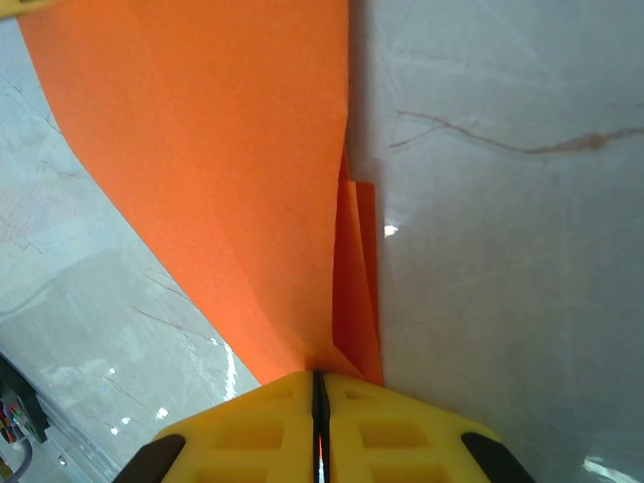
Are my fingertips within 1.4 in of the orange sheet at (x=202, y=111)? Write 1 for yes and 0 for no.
0
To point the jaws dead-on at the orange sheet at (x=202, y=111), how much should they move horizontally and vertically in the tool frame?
0.9 in to the left; 2.4 in up
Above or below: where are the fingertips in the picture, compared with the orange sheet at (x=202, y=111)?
below
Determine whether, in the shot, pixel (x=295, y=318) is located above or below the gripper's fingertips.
above
